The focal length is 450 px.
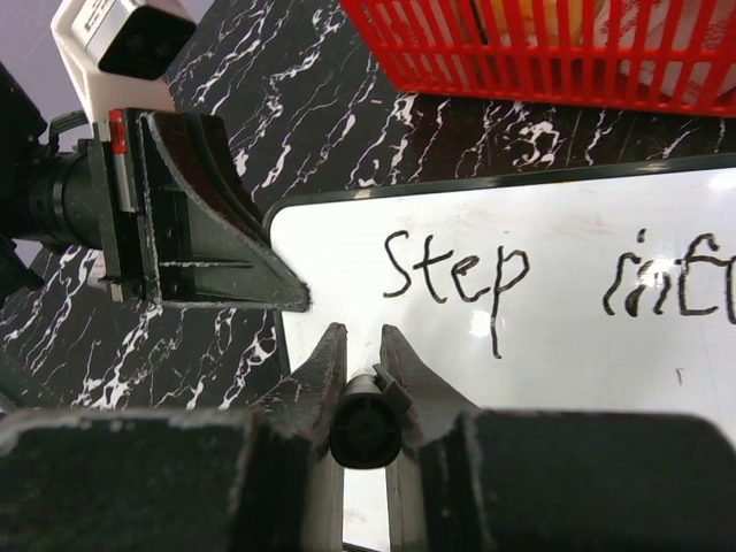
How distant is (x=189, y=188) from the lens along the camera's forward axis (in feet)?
0.73

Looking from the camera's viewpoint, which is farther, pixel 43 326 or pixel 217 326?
pixel 43 326

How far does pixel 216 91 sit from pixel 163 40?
1.166 feet

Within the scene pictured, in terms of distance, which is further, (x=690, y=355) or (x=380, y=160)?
(x=380, y=160)

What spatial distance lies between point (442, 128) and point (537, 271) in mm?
244

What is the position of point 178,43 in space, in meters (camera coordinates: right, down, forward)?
(-0.101, -0.124, 0.232)

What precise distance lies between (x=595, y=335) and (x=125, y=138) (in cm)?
23.3

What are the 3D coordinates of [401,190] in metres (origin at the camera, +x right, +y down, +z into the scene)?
(0.014, -0.042, 0.208)

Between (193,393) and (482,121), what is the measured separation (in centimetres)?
34.0

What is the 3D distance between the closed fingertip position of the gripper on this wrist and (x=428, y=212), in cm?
7.9

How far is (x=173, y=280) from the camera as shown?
0.24m

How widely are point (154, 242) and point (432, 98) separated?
29.1 centimetres

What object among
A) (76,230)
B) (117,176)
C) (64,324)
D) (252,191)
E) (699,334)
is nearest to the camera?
(699,334)

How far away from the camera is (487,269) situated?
0.20 metres

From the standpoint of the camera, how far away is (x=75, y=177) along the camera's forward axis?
0.792 ft

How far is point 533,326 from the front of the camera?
19.7cm

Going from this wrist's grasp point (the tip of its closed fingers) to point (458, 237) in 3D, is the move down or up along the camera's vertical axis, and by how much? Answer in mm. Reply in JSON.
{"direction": "up", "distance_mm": 39}

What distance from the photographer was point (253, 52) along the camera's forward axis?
55.6cm

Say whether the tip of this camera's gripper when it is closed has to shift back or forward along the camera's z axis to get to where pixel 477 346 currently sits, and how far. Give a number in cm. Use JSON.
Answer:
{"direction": "forward", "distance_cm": 5.9}

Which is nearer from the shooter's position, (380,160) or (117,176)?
(117,176)

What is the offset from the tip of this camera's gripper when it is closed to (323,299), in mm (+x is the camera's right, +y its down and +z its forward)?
(-24, -10, 86)

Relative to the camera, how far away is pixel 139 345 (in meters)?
0.43

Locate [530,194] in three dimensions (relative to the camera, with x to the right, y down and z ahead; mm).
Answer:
(66, -36, 186)

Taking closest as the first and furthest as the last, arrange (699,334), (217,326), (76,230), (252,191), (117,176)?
(699,334), (117,176), (76,230), (217,326), (252,191)

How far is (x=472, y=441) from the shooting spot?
0.04 metres

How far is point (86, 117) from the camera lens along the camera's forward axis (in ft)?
0.74

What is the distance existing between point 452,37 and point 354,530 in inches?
13.30
